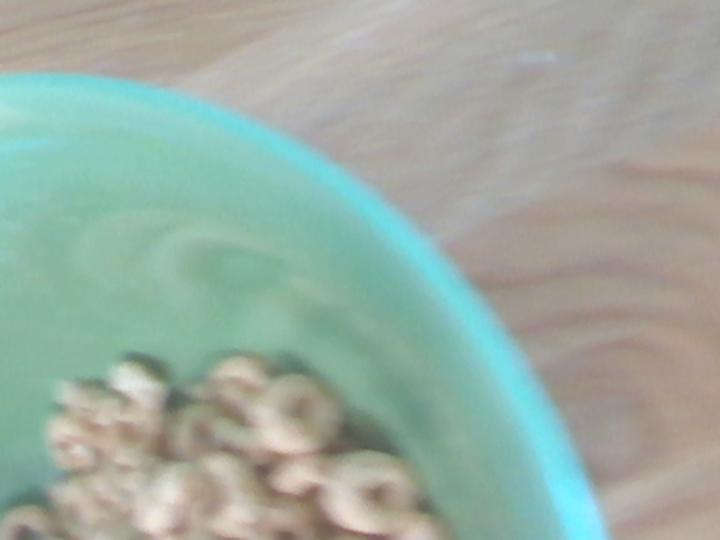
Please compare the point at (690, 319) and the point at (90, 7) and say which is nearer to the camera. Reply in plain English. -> Of the point at (690, 319) and the point at (90, 7), the one in front from the camera's view is the point at (690, 319).
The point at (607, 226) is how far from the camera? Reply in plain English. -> In camera coordinates, the point at (607, 226) has a depth of 20.9cm.
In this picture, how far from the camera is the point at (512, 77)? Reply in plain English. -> The image puts the point at (512, 77) at a depth of 21.7cm.
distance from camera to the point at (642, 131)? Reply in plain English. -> Measured from the camera, the point at (642, 131) is 21.0cm away.
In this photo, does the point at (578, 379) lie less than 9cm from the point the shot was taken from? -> Nope.
